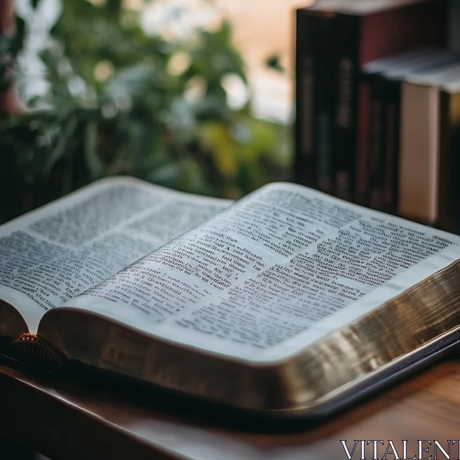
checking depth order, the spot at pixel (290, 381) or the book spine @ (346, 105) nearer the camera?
spot at pixel (290, 381)

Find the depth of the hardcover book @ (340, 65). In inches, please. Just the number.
43.3

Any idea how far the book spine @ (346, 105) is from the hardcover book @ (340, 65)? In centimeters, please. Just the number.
3.8

